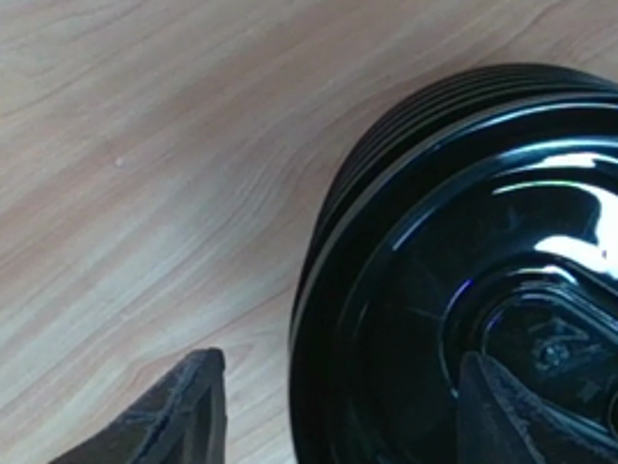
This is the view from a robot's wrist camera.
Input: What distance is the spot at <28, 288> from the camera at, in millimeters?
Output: 256 mm
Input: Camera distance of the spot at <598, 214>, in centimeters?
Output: 15.6 cm
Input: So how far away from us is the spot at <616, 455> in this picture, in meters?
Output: 0.165 m
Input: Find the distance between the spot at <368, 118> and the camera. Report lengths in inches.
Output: 9.4 in
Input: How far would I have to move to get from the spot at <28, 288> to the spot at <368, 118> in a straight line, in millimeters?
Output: 97 mm
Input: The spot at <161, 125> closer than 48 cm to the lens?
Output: yes
